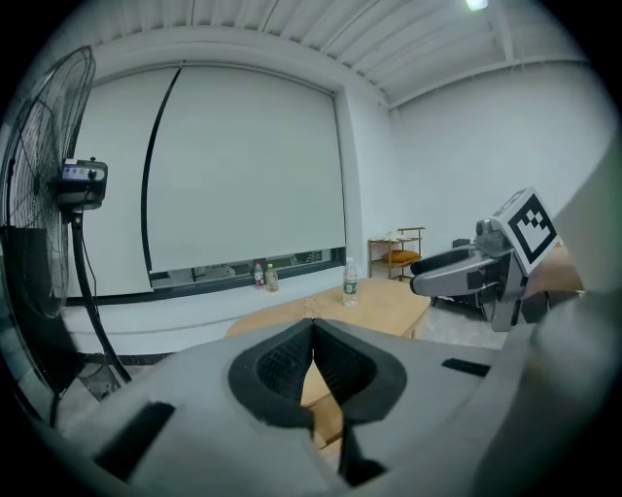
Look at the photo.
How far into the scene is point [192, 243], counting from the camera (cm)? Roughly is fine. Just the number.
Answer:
85
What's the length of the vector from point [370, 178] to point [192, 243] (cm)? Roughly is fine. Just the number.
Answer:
171
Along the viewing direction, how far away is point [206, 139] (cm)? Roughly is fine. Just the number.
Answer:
81
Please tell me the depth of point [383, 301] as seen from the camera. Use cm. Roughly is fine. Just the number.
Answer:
65
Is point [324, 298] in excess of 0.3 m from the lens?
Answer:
yes
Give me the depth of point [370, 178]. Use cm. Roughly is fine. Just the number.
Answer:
142
